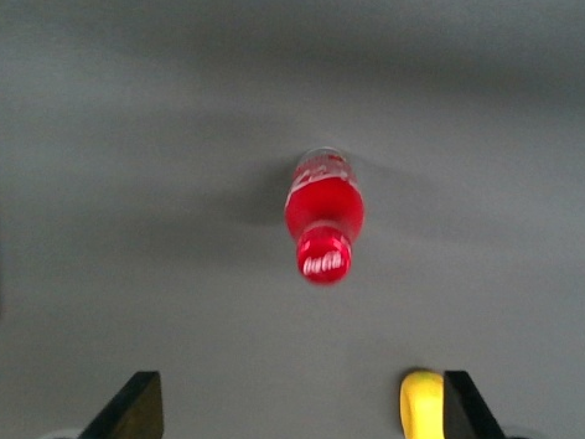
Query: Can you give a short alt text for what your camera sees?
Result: A small red bottle on a plain grey surface, with a yellow object partly visible by the gripper.
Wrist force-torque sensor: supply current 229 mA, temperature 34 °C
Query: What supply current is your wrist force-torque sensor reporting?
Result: My wrist force-torque sensor reports a supply current of 229 mA.
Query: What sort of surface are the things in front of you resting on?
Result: A plain grey surface
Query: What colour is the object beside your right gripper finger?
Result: The object beside my right gripper finger is yellow.
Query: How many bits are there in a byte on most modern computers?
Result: Eight bits
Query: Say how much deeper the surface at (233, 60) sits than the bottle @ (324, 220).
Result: 12.6 cm
